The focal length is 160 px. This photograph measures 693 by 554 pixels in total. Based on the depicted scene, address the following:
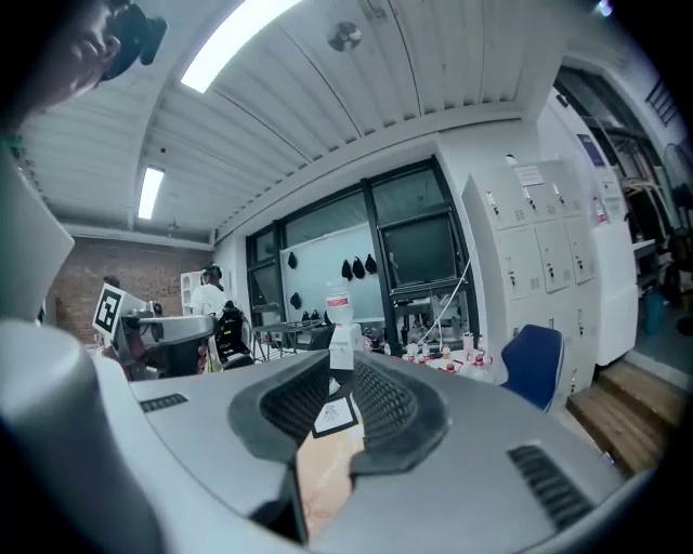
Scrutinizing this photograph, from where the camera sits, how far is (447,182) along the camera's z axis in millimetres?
1511

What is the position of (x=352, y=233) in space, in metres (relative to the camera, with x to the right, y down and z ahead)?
(0.110, -0.542, 2.177)

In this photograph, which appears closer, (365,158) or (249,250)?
(365,158)

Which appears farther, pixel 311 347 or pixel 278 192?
pixel 278 192

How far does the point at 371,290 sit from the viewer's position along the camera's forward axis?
2.023 meters

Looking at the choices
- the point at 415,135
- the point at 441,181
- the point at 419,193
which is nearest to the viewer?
the point at 415,135

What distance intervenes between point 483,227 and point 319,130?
1878 mm

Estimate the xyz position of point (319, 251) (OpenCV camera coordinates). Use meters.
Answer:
(-0.362, -0.321, 2.404)

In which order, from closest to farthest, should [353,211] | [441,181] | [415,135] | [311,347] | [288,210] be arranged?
[311,347] < [415,135] < [441,181] < [353,211] < [288,210]

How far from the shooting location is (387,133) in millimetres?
1530

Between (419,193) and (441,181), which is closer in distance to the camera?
(441,181)

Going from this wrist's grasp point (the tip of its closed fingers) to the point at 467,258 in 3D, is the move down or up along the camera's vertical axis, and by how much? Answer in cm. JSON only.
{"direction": "up", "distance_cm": 20.7}

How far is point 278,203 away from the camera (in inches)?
92.85

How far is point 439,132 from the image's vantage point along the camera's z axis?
1.330 m

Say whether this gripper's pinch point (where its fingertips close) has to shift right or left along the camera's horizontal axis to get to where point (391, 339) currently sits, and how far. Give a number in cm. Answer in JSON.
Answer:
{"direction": "right", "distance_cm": 54.3}

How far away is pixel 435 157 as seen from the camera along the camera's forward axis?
1.590 meters

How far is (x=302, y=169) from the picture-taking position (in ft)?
6.785

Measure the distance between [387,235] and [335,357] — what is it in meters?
1.524

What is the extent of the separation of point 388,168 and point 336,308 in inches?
71.95

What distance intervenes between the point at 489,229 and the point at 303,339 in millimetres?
2786

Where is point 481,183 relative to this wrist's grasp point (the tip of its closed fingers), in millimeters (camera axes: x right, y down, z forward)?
(940, -666, 734)

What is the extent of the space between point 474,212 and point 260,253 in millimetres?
3469

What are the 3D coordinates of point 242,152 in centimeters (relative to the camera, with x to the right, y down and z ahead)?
(-122.9, -145.9, 151.3)

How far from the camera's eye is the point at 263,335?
2.673 meters

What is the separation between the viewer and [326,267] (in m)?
2.339

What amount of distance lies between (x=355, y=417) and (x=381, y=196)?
7.567 feet

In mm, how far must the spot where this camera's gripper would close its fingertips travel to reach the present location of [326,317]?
2263
